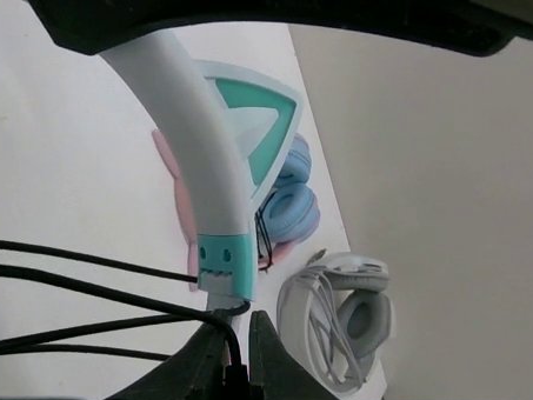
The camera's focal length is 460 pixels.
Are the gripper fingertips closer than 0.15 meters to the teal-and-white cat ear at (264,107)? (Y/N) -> Y
